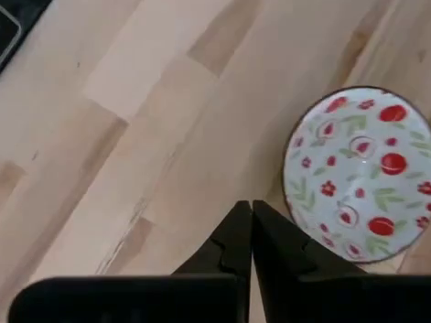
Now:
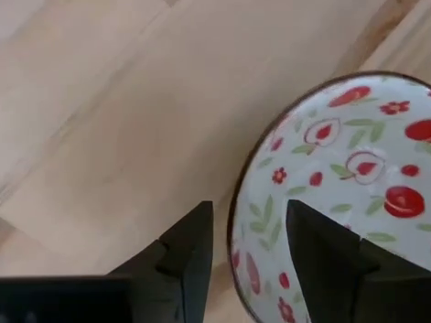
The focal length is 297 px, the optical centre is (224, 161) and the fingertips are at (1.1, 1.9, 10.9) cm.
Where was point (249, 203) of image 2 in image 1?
[291, 183]
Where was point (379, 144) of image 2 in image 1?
[366, 129]
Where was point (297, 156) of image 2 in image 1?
[315, 148]
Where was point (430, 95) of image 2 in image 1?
[383, 93]
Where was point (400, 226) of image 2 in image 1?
[395, 180]
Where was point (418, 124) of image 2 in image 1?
[384, 111]
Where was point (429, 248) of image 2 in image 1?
[416, 189]
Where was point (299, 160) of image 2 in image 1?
[317, 150]
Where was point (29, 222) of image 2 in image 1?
[160, 219]
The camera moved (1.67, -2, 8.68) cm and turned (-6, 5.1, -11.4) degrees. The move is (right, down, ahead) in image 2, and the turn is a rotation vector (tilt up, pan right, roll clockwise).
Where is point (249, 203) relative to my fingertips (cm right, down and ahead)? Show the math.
Same point in image 1: (291, 183)
Lens distortion: small
Without the rotation = (291, 183) rotated by (6, -5.1, 11.4) degrees = (261, 162)
Disparity in y = 162 - 203 = -41 px
Pixels from centre = 162 - 161 = 1 px
Depth = (focal length · move down - pixels from centre · move ahead) / disparity = (297 · (-2) - 1 · 8.68) / (-41) = (-594 - 8.68) / (-41) = -602.68 / (-41) = 14.7 cm
Right of the camera = (x - centre x) · depth / focal length = (249 - 224) · 14.7 / 297 = 1.2 cm
Down from the camera = (y - centre y) · depth / focal length = (203 - 161) · 14.7 / 297 = 2.1 cm
From the fingertips = (right, down, depth) - fingertips = (1.2, 2.1, 14.7) - (1.1, 1.9, 10.9) = (0.1, 0.2, 3.8) cm
Between the fingers? no
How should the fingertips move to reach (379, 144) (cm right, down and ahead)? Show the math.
Same point in image 1: (366, 129)
Lens distortion: small
Without the rotation = (366, 129) rotated by (6, -5.1, 11.4) degrees = (343, 125)
Disparity in x = 343 - 379 = -36 px
Pixels from centre = 343 - 224 = 119 px
Depth = (focal length · move right - pixels from centre · move ahead) / disparity = (297 · 1.67 - 119 · 8.68) / (-36) = (495.99 - 1032.92) / (-36) = -536.93 / (-36) = 14.9 cm
Right of the camera = (x - centre x) · depth / focal length = (379 - 224) · 14.9 / 297 = 7.8 cm
Down from the camera = (y - centre y) · depth / focal length = (144 - 161) · 14.9 / 297 = -0.9 cm
From the fingertips = (right, down, depth) - fingertips = (7.8, -0.9, 14.9) - (1.1, 1.9, 10.9) = (6.7, -2.8, 4.0) cm
Between the fingers? no
